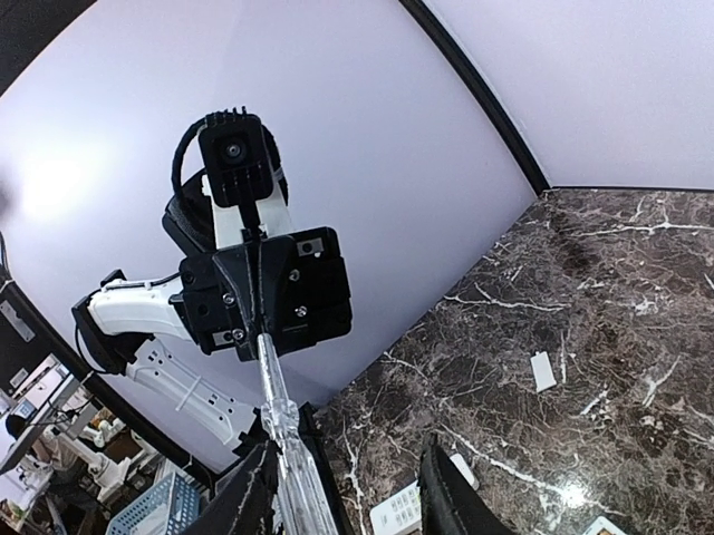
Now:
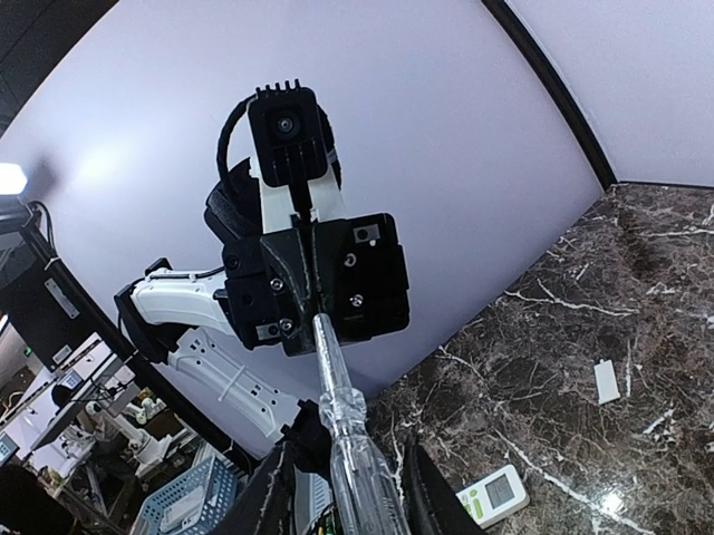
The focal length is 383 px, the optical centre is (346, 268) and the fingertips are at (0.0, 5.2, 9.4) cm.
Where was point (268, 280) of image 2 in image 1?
[220, 294]
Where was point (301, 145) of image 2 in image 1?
[248, 169]
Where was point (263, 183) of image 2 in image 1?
[214, 203]
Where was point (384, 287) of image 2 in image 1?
[327, 296]
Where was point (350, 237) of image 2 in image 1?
[295, 253]
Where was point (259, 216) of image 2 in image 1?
[212, 230]
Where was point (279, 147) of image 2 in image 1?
[228, 171]
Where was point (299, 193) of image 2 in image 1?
[248, 212]
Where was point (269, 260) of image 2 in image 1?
[220, 277]
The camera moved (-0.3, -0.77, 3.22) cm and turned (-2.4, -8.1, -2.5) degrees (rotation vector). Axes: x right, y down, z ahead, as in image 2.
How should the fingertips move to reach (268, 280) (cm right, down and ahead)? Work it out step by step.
Same point in image 1: (220, 294)
Lens distortion: small
Without the rotation = (220, 294) rotated by (2.4, 8.1, 2.5) degrees = (277, 273)
Parallax in x = 277 − 268 = 9 px, too small to triangulate
Depth by eye ≈ 21.5 cm
Right of the camera = (x − centre x) × depth ÷ focal length = (268 − 346) × 21.5 ÷ 383 = -4.4 cm
Down from the camera = (y − centre y) × depth ÷ focal length = (280 − 268) × 21.5 ÷ 383 = 0.7 cm
Offset = (right, down, depth) − fingertips = (-4.4, 0.7, 21.5) − (0.0, 5.2, 9.4) = (-4.4, -4.5, 12.1) cm
Between the fingers? no
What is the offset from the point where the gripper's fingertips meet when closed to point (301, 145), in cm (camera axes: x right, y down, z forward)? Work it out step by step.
Same point in image 1: (248, 169)
Lens distortion: small
Without the rotation = (248, 169) rotated by (2.4, 8.1, 2.5) degrees = (308, 151)
Parallax in x = 308 − 301 = 7 px, too small to triangulate
Depth by eye ≈ 19.1 cm
Right of the camera ≈ -2.3 cm
Down from the camera ≈ -6.4 cm
Offset = (right, down, depth) − fingertips = (-2.3, -6.4, 19.1) − (0.0, 5.2, 9.4) = (-2.3, -11.6, 9.7) cm
Between the fingers? no
